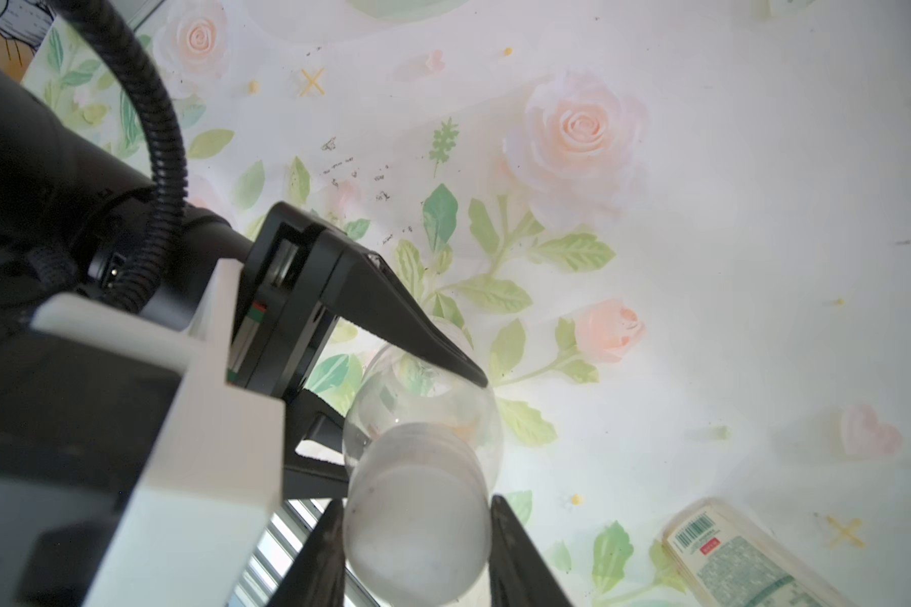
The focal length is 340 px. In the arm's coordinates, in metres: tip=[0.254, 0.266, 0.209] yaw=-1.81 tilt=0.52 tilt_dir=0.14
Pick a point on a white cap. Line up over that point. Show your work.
White cap: at (416, 515)
Going straight down, the gripper lands at: (418, 511)
Offset right in the picture ~ 0.003 m
Offset up in the picture ~ 0.006 m
Picture right, in the arm's axes = (cos(yaw), sin(yaw)) = (cos(-1.81), sin(-1.81)) = (-0.237, -0.972)
Picture up, in the arm's axes = (-sin(yaw), cos(yaw)) = (0.972, -0.237)
Move = offset right * picture right + offset up * picture up = 0.003 * (-0.237, -0.972) + 0.006 * (0.972, -0.237) = (0.005, -0.004) m
Target = tip + move = (0.254, 0.266) + (0.005, -0.004) = (0.259, 0.262) m
Distance to move = sqrt(0.005**2 + (-0.004)**2) = 0.006 m
Lined up already (within 0.02 m)? 0.006 < 0.02, so yes
